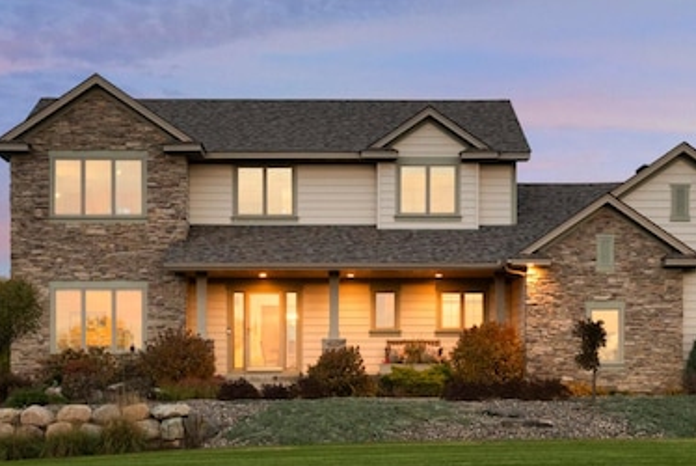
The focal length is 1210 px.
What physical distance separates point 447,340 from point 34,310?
10768 millimetres

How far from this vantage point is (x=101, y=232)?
30785 mm

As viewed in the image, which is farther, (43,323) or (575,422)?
(43,323)

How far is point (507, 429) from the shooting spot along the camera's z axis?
19797 mm

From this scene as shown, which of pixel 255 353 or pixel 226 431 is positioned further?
pixel 255 353

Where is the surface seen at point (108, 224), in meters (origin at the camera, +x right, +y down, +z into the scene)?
(-6.08, -0.21, 30.83)

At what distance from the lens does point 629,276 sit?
29.7 metres

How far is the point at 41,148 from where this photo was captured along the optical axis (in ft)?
101

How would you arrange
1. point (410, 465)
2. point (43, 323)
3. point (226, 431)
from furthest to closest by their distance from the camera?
point (43, 323) > point (226, 431) > point (410, 465)

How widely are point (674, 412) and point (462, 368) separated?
758 centimetres

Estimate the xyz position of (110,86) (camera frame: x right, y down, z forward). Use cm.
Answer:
(-600, -369, 3070)

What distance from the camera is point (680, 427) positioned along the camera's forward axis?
20.1 metres

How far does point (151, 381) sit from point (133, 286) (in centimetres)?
315

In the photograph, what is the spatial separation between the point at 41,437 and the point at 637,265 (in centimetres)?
1641

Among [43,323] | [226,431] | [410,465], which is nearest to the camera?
[410,465]

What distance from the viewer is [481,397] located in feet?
82.1

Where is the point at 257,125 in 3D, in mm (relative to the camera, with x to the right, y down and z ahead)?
(-2500, -2965, 33553)

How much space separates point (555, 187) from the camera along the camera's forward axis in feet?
116

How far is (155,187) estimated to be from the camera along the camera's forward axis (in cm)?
3096

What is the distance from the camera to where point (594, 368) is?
24435 millimetres

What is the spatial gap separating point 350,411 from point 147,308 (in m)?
11.1

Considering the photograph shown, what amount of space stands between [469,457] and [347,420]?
4460 mm

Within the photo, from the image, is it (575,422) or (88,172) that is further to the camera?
(88,172)
